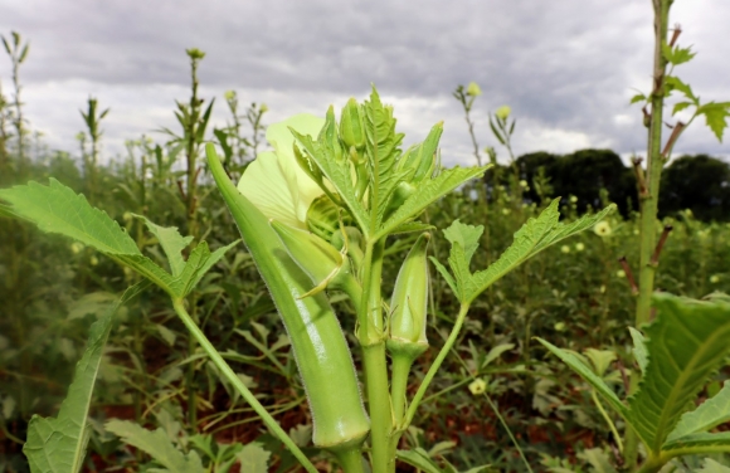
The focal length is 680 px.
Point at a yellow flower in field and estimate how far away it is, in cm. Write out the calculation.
Location: (282, 174)
Edge pixels: (275, 219), (293, 116)
Apparent size = sqrt((293 - 275)^2 + (219 - 116)^2) = 105 px
Actual size: about 4.9 cm
Distance from the camera = focal length * actual size / apparent size = 680 * 4.9 / 105 = 31.7 cm
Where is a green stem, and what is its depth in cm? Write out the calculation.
Location: (437, 362)
Edge pixels: (403, 427), (468, 303)
Apparent size = sqrt((468 - 403)^2 + (427 - 303)^2) = 140 px
Actual size: about 6.3 cm
Distance from the camera = focal length * actual size / apparent size = 680 * 6.3 / 140 = 30.6 cm
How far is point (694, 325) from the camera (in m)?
0.220
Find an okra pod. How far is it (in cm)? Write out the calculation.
Location: (303, 328)
Edge pixels: (210, 145), (359, 449)
Apparent size = sqrt((359 - 210)^2 + (449 - 145)^2) = 339 px
Actual size: about 15.2 cm
Distance from the camera = focal length * actual size / apparent size = 680 * 15.2 / 339 = 30.5 cm
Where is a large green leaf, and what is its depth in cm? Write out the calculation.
Location: (516, 250)
Edge pixels: (447, 279), (612, 204)
Apparent size = sqrt((612 - 447)^2 + (279 - 204)^2) = 181 px
Actual size: about 8.0 cm
Distance from the camera = focal length * actual size / apparent size = 680 * 8.0 / 181 = 30.1 cm
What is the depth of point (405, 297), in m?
0.314
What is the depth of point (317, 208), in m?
0.319
